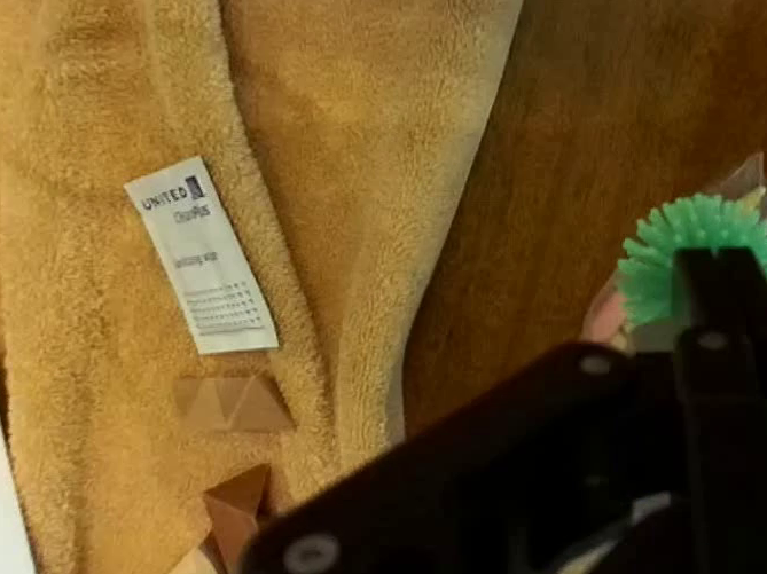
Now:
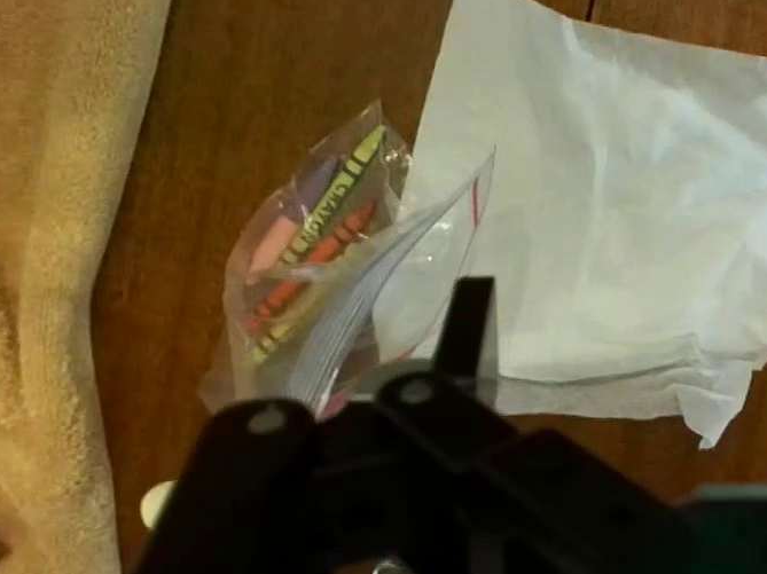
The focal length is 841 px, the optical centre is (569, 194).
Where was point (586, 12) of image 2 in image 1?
out of view
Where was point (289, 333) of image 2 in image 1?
hidden
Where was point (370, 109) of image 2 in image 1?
[749, 164]
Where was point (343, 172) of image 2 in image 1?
hidden
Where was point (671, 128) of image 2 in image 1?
out of view
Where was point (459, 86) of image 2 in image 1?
out of view
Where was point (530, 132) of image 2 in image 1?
out of view
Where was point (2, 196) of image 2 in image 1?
[323, 230]
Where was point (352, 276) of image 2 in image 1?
hidden
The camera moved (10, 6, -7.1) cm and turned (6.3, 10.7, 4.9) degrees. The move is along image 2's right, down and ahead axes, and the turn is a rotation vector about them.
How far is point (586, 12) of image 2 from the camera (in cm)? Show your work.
In image 1: out of view, so can't triangulate
Estimated depth ≈ 38.9 cm
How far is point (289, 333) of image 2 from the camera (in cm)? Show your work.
In image 1: hidden, so can't triangulate
Estimated depth ≈ 38.8 cm
